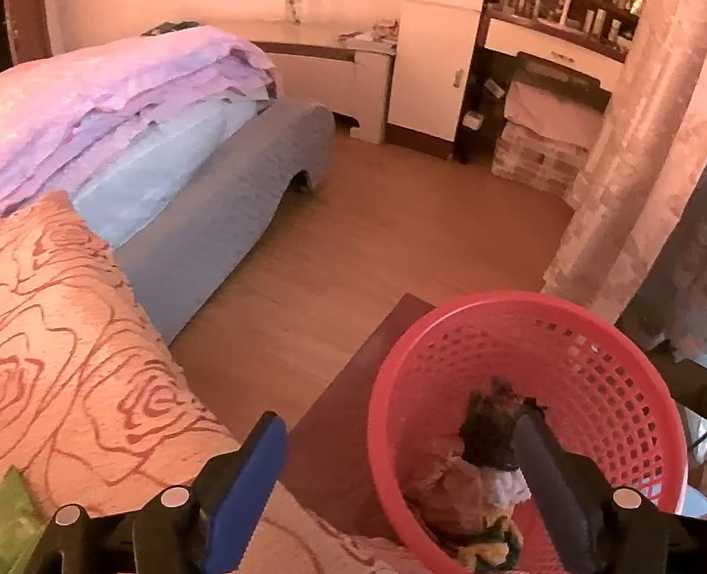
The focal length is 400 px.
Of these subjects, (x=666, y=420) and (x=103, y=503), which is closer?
(x=103, y=503)

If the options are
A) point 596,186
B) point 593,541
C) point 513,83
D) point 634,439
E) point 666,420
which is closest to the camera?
point 593,541

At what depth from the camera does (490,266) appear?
108.0cm

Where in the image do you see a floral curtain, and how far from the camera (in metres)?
[658, 147], 0.494 metres

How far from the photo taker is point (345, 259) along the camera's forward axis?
1.087 metres

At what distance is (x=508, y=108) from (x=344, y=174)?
65.5 centimetres

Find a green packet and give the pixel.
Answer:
[0, 535]

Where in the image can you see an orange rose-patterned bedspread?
[43, 342]

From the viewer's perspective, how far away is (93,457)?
12.9cm

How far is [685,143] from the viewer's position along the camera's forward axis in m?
0.423

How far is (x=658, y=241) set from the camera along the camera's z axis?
508 mm

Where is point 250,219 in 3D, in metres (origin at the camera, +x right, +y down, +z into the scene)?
(-0.267, -0.175, 1.003)

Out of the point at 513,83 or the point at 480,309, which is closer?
the point at 480,309

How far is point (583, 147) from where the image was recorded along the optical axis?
121.5 centimetres

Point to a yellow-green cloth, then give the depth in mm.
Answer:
(490, 552), 235 mm

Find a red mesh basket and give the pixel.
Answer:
(528, 303)

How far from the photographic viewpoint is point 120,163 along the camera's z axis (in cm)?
67.8

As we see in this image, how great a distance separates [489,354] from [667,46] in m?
0.622

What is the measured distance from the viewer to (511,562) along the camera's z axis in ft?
0.798

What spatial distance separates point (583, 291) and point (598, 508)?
84.9 centimetres

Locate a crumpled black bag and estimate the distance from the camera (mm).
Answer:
[490, 426], 287 mm

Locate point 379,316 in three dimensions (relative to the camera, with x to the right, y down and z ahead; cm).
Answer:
(6.3, 7.1, 95.4)

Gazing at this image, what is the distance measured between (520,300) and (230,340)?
2.526 ft
